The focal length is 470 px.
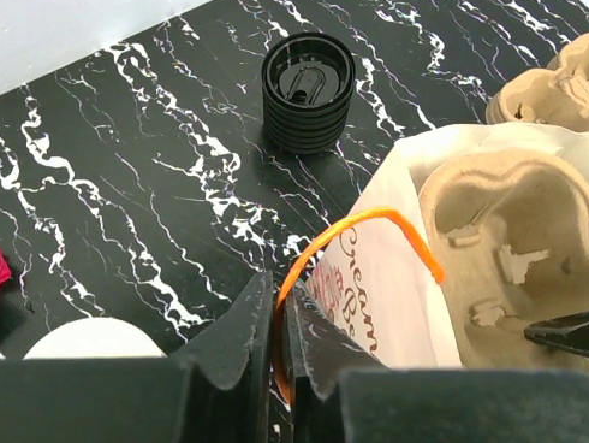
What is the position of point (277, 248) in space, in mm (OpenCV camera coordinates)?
(-18, 27, 471)

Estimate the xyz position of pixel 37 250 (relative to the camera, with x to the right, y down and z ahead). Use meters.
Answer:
(-0.243, 0.028, 0.437)

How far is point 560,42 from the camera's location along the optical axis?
0.645 metres

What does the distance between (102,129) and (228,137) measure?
134 mm

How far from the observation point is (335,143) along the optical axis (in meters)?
0.530

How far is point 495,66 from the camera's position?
2.002 feet

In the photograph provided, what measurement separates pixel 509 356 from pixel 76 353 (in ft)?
0.755

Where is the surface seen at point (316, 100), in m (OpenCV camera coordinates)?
(0.021, -0.117, 0.458)

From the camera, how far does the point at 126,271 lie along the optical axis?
0.442 meters

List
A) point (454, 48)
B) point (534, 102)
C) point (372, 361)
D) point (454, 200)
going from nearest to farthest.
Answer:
point (372, 361), point (454, 200), point (534, 102), point (454, 48)

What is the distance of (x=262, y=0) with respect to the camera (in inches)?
23.62

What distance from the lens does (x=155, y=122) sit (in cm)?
51.0

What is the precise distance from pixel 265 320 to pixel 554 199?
0.625ft

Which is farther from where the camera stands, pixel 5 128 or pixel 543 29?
pixel 543 29

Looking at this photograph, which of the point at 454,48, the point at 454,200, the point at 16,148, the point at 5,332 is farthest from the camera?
the point at 454,48

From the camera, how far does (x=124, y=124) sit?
0.503 meters

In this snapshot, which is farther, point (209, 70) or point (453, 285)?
point (209, 70)

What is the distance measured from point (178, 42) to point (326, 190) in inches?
9.99

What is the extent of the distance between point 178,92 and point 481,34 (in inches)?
16.07

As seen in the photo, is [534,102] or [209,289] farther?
[534,102]

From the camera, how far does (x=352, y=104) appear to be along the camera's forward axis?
1.820ft

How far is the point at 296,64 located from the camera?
0.468 m

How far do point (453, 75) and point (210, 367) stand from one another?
598mm
